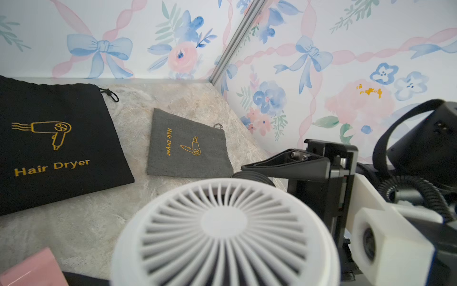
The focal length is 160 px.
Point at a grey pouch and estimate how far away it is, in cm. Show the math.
Pixel: (188, 148)
Edges: (150, 141), (226, 149)
Apparent size = √((226 − 150)² + (149 − 141)²) = 76 px
Real size ≈ 24.8 cm
Depth = focal length × real size / apparent size = 160 × 24.8 / 76 = 52.2 cm
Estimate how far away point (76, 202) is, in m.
0.272
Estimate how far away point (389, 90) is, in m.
0.498
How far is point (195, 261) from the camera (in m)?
0.052
